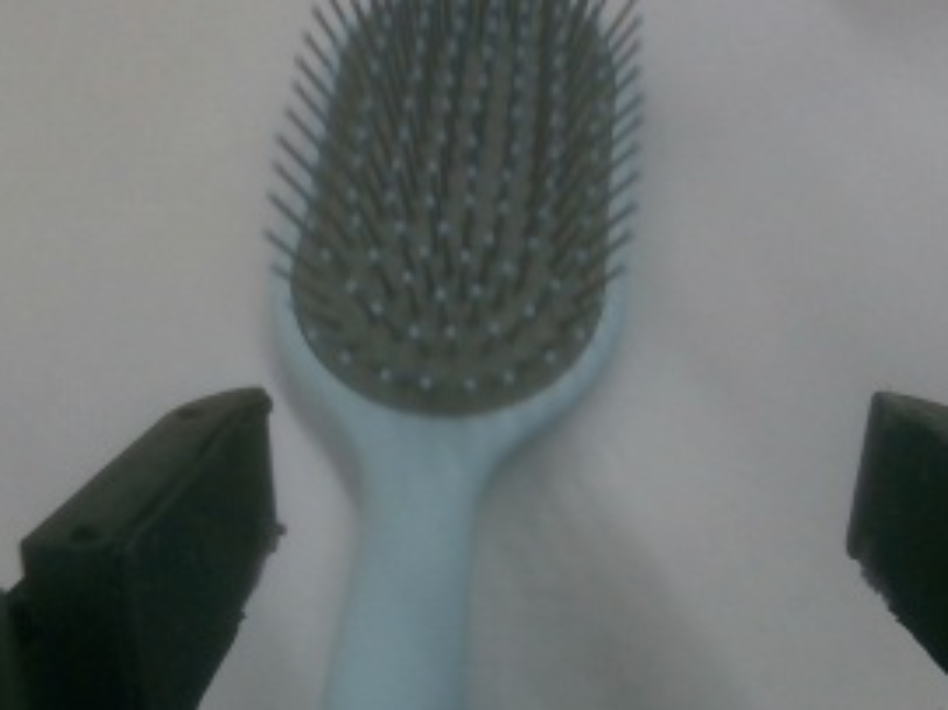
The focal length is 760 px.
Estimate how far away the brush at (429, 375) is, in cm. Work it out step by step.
Physical size ≈ 6.3 cm
Endpoints: (287, 367), (587, 385)
Size in pixels = √((587 - 287)² + (385 - 367)²) = 301 px
Depth = focal length · physical size / size in pixels = 760 · 6.3 / 301 = 15.9 cm
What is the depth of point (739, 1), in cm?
19.8
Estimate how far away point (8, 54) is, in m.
0.19
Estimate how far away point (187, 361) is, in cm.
16.4
